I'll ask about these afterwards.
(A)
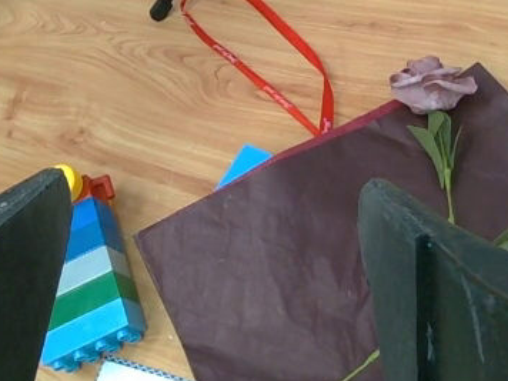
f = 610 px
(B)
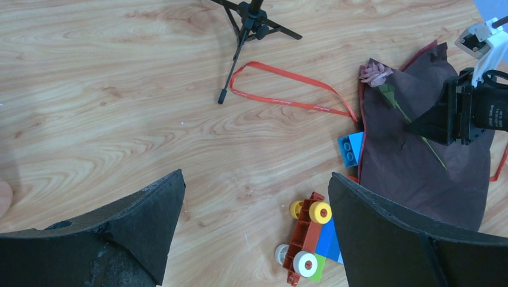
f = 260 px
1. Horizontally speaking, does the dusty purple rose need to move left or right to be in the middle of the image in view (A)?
left
